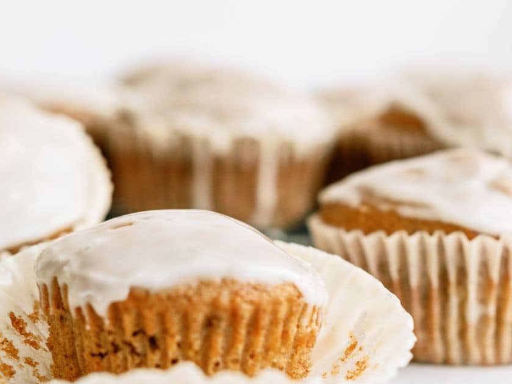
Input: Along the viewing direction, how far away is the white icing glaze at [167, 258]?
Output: approximately 40.6 cm
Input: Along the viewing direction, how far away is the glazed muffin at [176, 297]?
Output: approximately 40.2 cm
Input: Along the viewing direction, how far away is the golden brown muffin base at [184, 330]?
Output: approximately 40.7 cm
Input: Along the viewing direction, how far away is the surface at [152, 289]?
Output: approximately 40.2 cm
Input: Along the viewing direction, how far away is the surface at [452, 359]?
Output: approximately 49.8 cm
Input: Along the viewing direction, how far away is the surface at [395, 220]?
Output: approximately 49.8 cm
